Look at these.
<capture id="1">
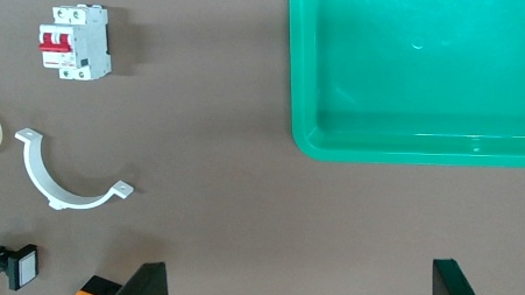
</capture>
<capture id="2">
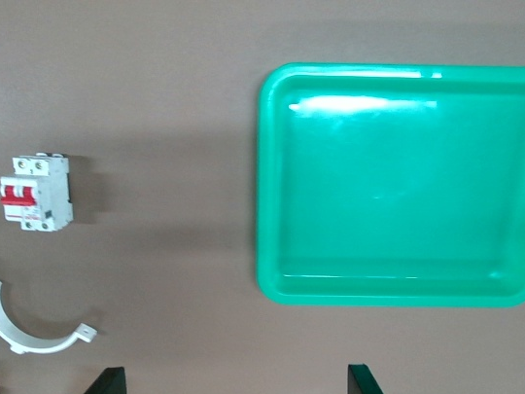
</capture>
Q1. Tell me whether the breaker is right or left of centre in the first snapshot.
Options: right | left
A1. left

